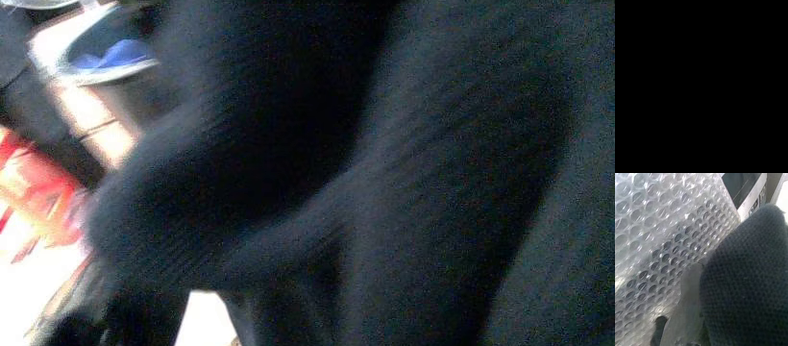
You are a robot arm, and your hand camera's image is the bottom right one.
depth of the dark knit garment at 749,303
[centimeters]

5.5 centimeters.

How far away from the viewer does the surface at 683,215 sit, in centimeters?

14.8 centimeters.

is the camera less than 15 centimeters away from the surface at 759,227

yes

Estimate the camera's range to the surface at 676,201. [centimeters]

Estimated at 13.4 centimeters.

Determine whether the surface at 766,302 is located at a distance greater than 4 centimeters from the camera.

yes

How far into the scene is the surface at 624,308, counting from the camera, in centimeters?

15.3 centimeters from the camera.

